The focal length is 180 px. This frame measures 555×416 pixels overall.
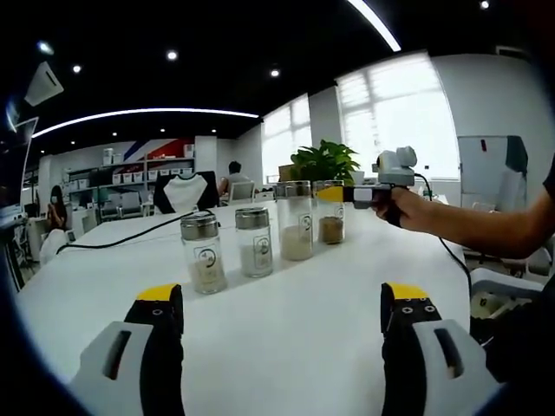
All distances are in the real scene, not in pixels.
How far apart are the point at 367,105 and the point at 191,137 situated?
4.591m

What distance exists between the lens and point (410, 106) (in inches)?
64.49

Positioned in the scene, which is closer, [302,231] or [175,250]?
[302,231]

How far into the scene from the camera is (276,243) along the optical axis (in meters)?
0.359

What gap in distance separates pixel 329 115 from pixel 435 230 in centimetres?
289.4

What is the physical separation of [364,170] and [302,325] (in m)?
2.595

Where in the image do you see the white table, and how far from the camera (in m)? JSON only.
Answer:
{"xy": [286, 329], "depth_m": 0.125}

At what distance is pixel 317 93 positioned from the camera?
274.5 cm

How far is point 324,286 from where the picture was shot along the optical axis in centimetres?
19.1

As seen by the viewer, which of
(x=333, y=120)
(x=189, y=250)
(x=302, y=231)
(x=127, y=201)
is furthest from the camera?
(x=127, y=201)

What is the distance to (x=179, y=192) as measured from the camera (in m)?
1.049

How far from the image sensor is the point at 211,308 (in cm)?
15.1

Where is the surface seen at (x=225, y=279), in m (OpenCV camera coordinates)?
(-0.068, 0.085, 0.194)

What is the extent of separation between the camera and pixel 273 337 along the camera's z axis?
0.116 m

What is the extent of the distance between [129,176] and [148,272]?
4.899 meters

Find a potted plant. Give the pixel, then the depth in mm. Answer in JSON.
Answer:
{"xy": [323, 162], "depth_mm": 907}

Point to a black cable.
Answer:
(126, 239)

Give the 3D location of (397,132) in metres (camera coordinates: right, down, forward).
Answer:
(1.488, -0.973, 1.883)

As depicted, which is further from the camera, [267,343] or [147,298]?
[267,343]

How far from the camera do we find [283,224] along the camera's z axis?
27.0 centimetres
